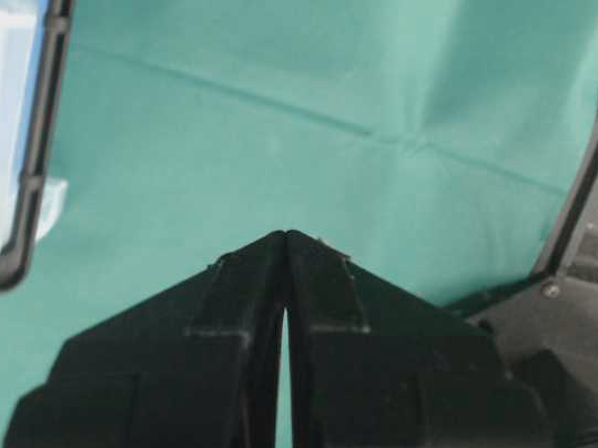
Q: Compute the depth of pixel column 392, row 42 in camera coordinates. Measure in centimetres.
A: About 35.8 centimetres.
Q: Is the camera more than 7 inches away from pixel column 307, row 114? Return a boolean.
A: True
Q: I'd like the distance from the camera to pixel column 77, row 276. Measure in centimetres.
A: About 39.4 centimetres.
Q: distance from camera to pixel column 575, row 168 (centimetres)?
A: About 37.9 centimetres.
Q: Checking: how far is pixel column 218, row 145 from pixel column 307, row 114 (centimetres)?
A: About 4.9 centimetres.
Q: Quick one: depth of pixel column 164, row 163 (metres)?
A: About 0.375 metres.
